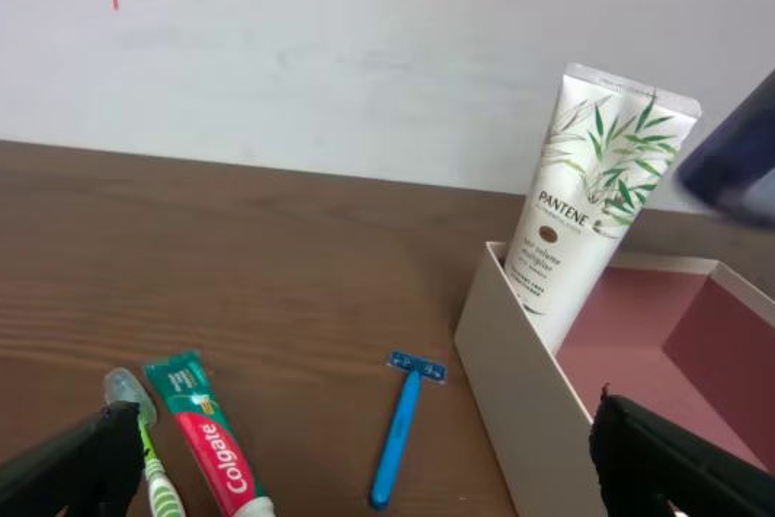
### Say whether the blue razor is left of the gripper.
Nope

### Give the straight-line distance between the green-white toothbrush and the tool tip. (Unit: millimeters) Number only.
212

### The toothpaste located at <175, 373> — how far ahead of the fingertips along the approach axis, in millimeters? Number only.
156

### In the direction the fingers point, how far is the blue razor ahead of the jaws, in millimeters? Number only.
193

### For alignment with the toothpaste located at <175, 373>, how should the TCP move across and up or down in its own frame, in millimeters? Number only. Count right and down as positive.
-112, 120

